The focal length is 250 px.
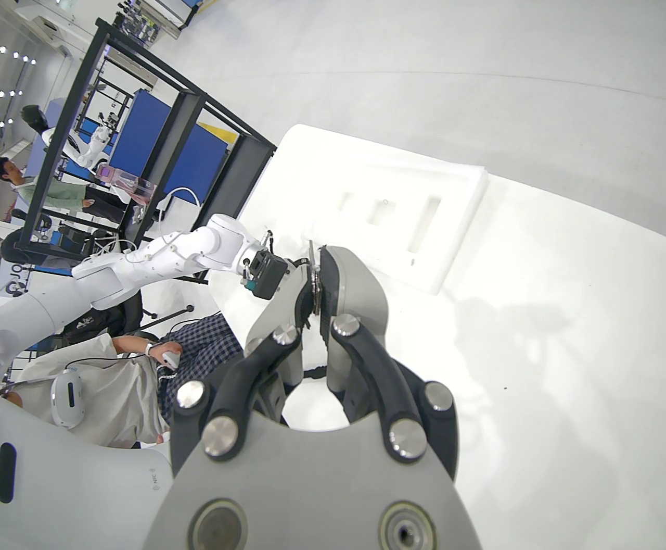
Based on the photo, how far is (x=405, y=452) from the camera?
5.3 centimetres

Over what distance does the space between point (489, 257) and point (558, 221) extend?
0.10m

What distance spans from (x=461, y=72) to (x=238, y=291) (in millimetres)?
1419

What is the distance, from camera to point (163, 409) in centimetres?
84.2

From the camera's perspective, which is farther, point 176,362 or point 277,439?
point 176,362

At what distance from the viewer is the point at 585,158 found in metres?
0.77

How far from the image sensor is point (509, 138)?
3.070 ft

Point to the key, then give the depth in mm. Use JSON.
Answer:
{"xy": [315, 290], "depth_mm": 112}

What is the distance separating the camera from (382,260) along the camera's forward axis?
44.1 centimetres

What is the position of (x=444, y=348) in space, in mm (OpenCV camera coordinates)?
(190, 127, 379)

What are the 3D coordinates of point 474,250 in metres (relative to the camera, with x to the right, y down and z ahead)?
(0.239, -0.025, 0.382)

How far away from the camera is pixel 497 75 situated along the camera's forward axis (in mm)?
1009

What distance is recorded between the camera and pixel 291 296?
0.339 feet

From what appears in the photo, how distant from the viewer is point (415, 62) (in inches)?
50.42

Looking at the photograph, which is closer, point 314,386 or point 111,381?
point 314,386

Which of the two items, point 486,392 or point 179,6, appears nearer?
point 486,392

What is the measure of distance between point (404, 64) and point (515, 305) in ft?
5.13

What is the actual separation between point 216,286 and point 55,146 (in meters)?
0.69
